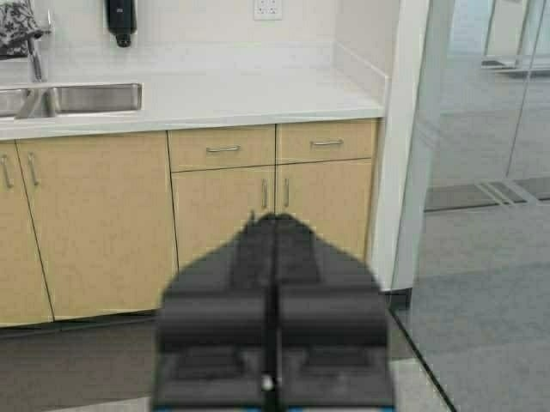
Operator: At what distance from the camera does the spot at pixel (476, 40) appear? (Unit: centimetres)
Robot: 152.0 cm
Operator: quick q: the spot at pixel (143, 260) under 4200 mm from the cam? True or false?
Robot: true
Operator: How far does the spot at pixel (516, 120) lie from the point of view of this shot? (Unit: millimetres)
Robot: 1447 mm
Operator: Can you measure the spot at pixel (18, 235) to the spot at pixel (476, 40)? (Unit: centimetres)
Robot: 146.4 cm
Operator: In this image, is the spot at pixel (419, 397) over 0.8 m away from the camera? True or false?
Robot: true
